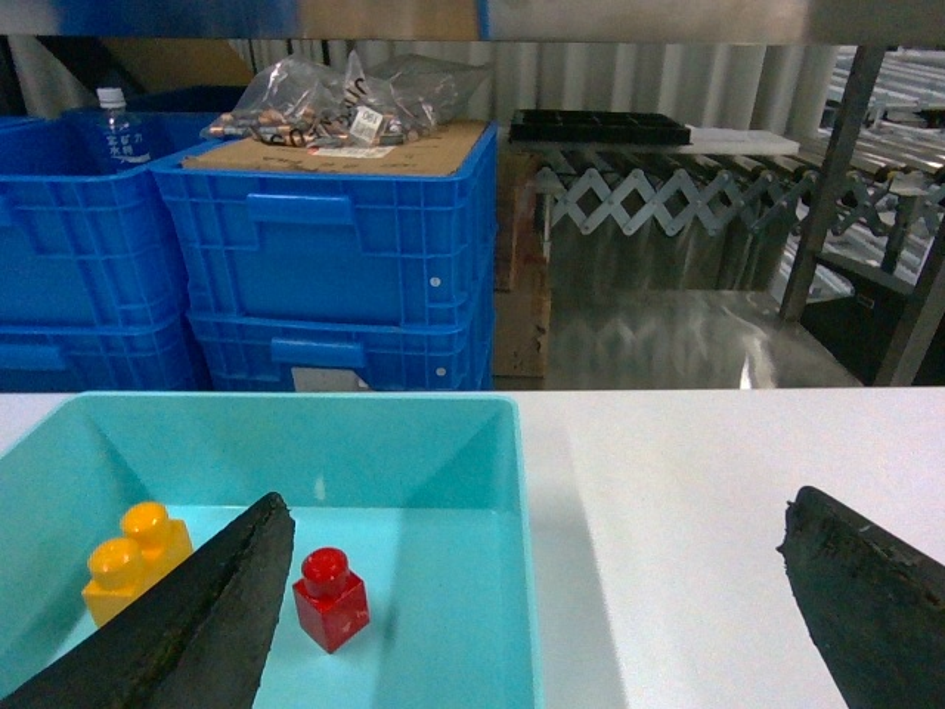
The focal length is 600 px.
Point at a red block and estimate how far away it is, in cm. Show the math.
Pixel: (330, 590)
Endpoints: (300, 620), (356, 576)
Span in the image = sqrt((356 - 300)^2 + (620 - 576)^2) = 71 px
Actual span: about 4.2 cm
Distance from the camera = focal length * actual span / span in the image = 600 * 4.2 / 71 = 35.5 cm
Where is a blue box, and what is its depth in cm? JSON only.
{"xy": [349, 250], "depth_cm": 60.3}
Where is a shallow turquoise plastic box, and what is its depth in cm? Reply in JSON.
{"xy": [405, 480], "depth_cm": 44.0}
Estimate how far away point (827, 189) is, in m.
1.211
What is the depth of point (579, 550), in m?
0.427
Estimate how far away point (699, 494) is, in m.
0.486
